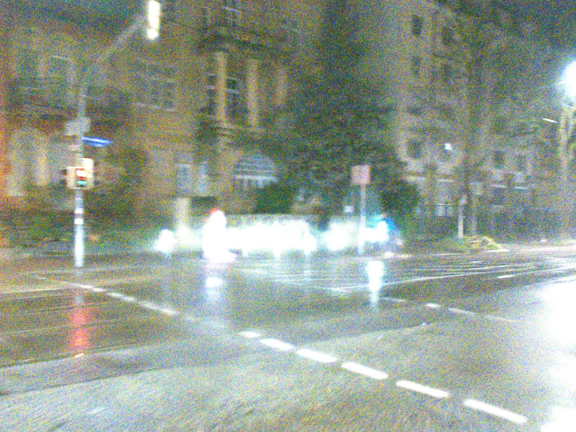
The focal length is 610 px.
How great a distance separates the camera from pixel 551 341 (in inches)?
298

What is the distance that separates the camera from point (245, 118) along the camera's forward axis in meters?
32.8

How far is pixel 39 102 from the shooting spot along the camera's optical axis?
24920 mm

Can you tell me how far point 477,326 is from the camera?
843cm

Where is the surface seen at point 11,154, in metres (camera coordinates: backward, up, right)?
(-24.39, 2.36, -11.21)

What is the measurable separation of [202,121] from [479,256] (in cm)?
1506

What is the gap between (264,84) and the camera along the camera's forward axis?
33663 mm

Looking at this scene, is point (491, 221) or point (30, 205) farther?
point (491, 221)

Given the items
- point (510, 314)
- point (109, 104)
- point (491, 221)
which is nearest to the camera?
point (510, 314)

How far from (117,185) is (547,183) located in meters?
43.9

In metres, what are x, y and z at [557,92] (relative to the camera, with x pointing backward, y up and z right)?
(-39.94, 7.67, 17.52)

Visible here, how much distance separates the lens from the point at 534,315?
9.48m

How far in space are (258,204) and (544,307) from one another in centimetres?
2054

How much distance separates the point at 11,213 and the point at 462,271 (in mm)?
18011

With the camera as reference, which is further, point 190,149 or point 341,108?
point 190,149

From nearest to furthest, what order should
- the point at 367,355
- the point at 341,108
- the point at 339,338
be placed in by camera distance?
the point at 367,355 → the point at 339,338 → the point at 341,108

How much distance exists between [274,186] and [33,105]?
41.9 feet

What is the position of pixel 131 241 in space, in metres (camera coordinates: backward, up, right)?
(-22.48, -0.91, -5.81)

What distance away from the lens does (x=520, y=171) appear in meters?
54.6

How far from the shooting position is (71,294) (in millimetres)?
10947

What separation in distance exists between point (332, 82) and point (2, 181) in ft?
50.2

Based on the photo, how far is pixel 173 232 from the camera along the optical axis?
23.4 meters
